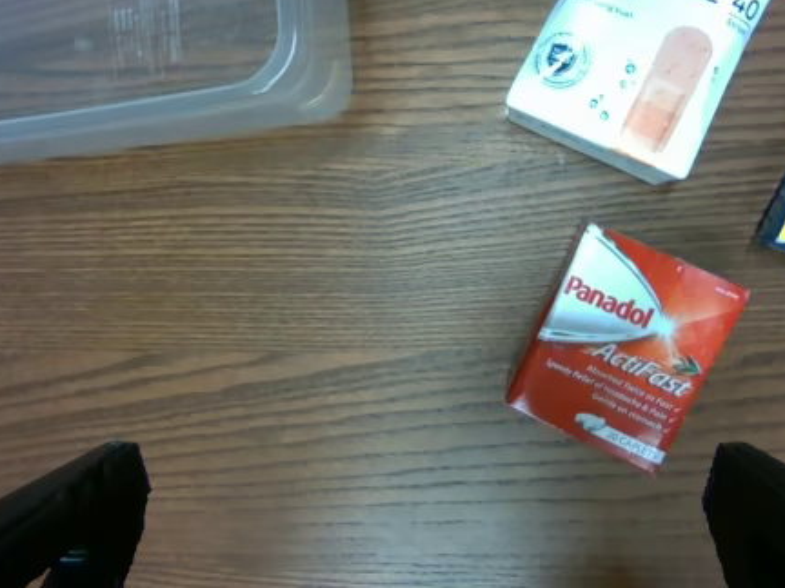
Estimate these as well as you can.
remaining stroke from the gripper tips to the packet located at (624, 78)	166 millimetres.
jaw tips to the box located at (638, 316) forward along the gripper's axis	140 millimetres.
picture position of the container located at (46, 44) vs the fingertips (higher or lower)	Higher.
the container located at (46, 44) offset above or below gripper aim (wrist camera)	Up: 45 millimetres.
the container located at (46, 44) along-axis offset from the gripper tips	271 millimetres.
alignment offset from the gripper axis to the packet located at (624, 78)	Right: 79 millimetres and up: 40 millimetres.
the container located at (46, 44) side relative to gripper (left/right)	Left.
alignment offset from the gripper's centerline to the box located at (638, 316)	Right: 90 millimetres and down: 51 millimetres.
